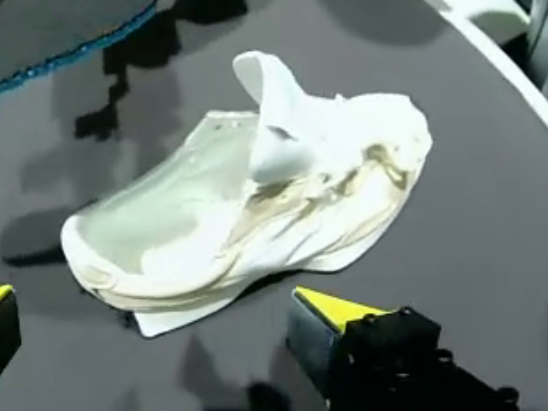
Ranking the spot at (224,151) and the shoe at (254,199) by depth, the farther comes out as the spot at (224,151).
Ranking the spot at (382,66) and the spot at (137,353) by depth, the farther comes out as the spot at (382,66).
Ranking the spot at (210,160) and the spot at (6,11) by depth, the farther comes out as the spot at (210,160).
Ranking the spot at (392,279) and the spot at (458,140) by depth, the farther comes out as the spot at (458,140).
